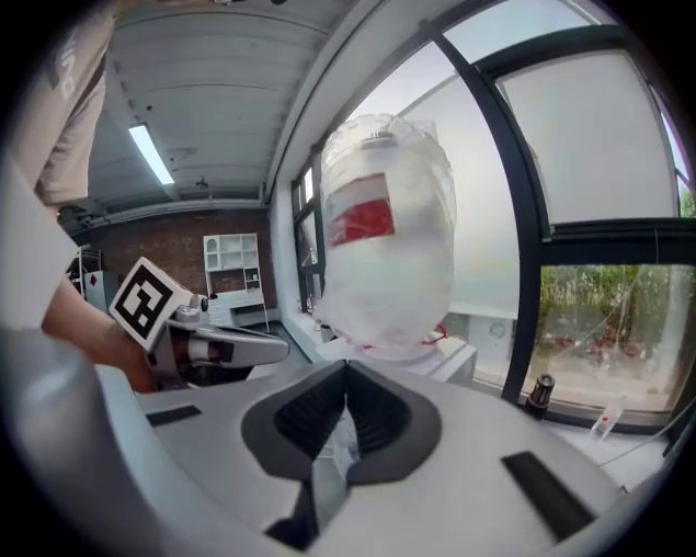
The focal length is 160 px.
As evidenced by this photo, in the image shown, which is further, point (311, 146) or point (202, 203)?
point (202, 203)

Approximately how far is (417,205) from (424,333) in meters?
0.22

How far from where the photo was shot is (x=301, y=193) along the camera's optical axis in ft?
8.03

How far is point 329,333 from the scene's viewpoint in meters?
1.29

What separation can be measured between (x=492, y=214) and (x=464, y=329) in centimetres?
56.5

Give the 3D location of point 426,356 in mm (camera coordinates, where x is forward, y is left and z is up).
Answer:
(293, -157, -156)

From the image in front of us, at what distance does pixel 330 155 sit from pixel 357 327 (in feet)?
1.10

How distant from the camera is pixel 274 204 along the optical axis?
259.0 centimetres

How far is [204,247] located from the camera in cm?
241.2

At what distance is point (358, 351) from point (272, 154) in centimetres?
295.0

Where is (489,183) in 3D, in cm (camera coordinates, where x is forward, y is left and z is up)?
(51.6, -60.1, 40.5)

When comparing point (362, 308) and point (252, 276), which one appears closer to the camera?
point (362, 308)

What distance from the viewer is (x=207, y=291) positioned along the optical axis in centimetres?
253.0

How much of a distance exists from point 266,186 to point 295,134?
1.52 m

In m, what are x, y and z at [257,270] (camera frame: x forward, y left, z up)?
(3.019, 1.792, 0.162)

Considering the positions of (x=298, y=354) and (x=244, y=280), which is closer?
(x=298, y=354)

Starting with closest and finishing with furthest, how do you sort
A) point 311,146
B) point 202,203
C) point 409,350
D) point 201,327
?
point 201,327 < point 409,350 < point 311,146 < point 202,203

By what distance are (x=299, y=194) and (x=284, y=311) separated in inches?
78.76

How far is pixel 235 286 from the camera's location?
290.2cm

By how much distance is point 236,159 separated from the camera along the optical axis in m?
1.95

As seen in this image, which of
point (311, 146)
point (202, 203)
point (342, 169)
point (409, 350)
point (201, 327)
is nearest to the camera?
point (201, 327)

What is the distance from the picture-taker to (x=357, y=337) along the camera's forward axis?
29.9 cm

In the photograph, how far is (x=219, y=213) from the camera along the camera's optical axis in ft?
8.89
